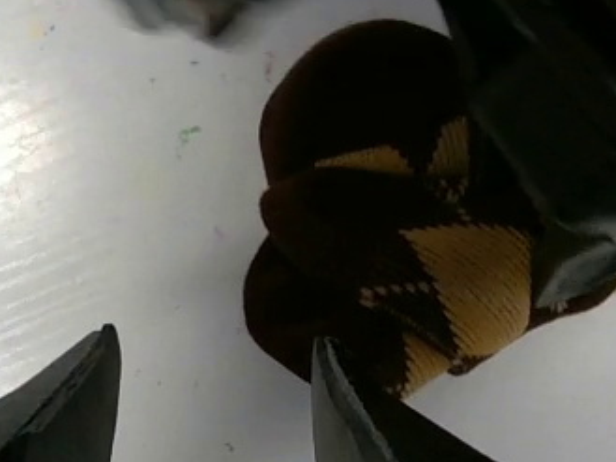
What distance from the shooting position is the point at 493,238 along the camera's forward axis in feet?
0.592

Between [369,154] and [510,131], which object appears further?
[369,154]

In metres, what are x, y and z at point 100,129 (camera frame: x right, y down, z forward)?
(-0.059, -0.029, 0.206)

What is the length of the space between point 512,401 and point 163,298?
0.115 meters

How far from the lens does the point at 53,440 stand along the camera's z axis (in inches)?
3.72

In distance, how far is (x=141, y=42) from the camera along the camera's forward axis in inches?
8.12

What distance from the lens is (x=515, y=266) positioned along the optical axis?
7.08 inches

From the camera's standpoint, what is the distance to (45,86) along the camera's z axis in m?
0.202

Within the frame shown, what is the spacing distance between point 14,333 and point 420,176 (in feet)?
0.405

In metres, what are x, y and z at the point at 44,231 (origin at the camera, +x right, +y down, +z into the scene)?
(-0.076, 0.000, 0.204)

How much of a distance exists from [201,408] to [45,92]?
0.103 metres

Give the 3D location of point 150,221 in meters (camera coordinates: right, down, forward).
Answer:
(-0.046, -0.003, 0.210)

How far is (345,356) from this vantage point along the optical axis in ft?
0.433

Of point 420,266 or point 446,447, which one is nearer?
point 446,447

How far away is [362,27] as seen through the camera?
0.201 metres

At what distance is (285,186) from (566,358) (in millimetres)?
112

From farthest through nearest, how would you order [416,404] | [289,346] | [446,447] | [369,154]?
[416,404]
[369,154]
[289,346]
[446,447]

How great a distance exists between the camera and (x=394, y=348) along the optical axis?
17.6 centimetres

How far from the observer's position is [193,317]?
21.5 centimetres

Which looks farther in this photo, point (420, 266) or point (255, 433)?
point (255, 433)

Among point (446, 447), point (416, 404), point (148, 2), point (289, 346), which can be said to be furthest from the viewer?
point (416, 404)
